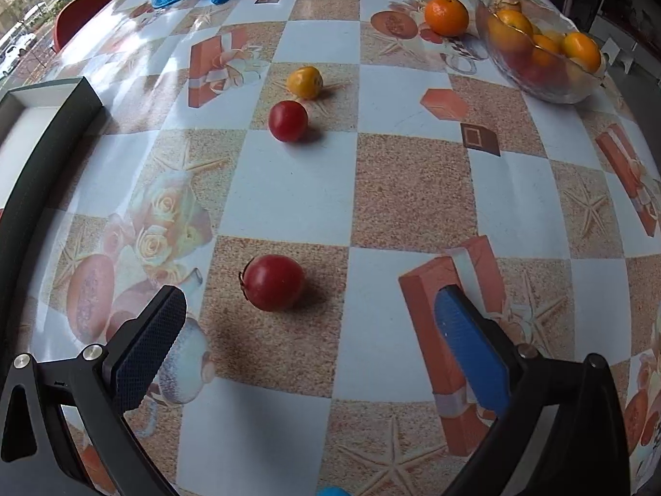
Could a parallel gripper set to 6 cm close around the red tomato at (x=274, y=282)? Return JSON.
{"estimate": true}
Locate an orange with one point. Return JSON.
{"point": [446, 15]}
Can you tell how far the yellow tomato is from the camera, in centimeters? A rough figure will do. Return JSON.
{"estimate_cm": 16}
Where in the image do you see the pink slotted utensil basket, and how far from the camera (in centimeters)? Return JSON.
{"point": null, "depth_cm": null}
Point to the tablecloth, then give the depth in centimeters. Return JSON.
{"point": [413, 188], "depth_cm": 14}
